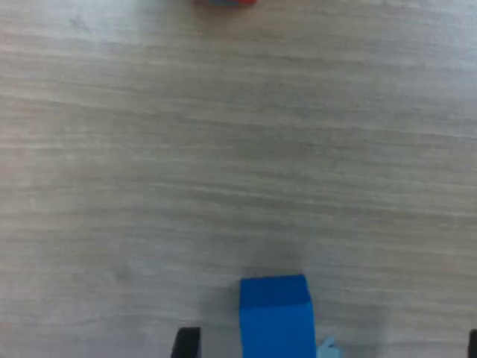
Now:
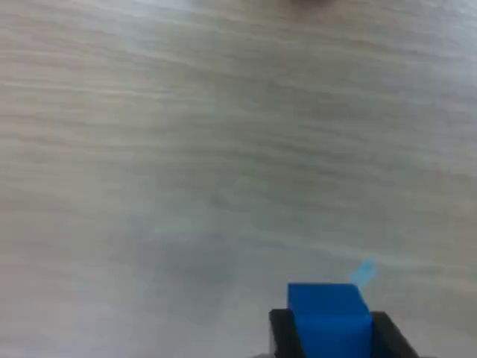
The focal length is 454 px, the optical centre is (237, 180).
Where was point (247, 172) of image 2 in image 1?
[168, 234]
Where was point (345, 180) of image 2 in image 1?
[293, 234]
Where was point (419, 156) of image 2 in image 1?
[383, 195]
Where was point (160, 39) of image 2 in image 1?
[32, 75]
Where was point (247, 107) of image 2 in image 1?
[156, 151]
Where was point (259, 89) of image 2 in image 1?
[168, 127]
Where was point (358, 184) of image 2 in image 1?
[310, 237]
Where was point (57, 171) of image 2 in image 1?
out of view
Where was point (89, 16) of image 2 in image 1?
out of view
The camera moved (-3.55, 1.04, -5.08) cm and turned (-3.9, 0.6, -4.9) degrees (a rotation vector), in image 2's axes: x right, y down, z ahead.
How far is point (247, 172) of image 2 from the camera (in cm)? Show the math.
Match in image 1: (168, 234)
Lens distortion: small
With the camera's turn undone = (168, 234) rotated by (3.9, -0.6, 4.9) degrees = (160, 197)
Parallax in x = 160 - 247 = -87 px
Pixels from centre = 160 - 237 = -77 px
Depth = (focal length * move right - pixels from centre * move ahead) / parallax = (454 * (-3.55) - (-77) * (-5.08)) / (-87) = (-1611.7 - 391.16) / (-87) = -2002.86 / (-87) = 23.0 cm
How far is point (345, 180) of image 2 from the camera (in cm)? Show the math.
Match in image 1: (293, 234)
Lens distortion: small
With the camera's turn undone = (293, 234) rotated by (3.9, -0.6, 4.9) degrees = (284, 207)
Parallax in x = 284 - 345 = -61 px
Pixels from centre = 284 - 237 = 47 px
Depth = (focal length * move right - pixels from centre * move ahead) / parallax = (454 * (-3.55) - 47 * (-5.08)) / (-61) = (-1611.7 - (-238.76)) / (-61) = -1372.94 / (-61) = 22.5 cm
